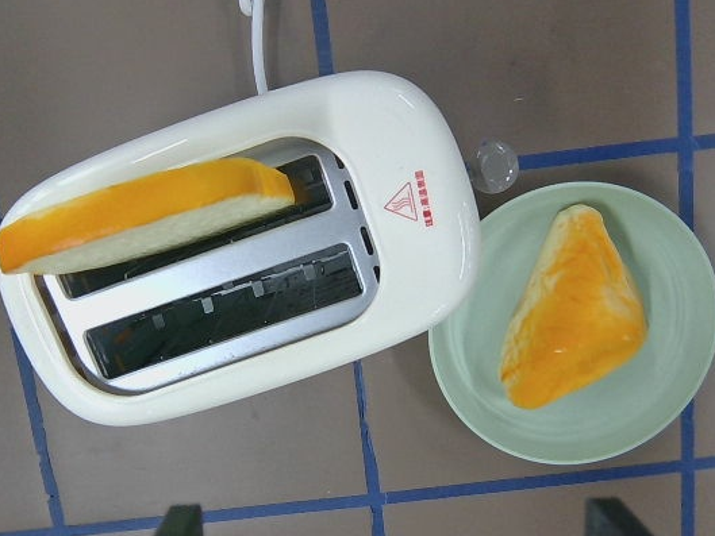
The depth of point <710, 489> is 18.9 inches.
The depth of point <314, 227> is 11.2 inches.
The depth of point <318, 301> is 11.6 inches.
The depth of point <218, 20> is 16.5 inches.
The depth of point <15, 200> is 17.2 inches.
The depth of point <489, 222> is 16.4 inches.
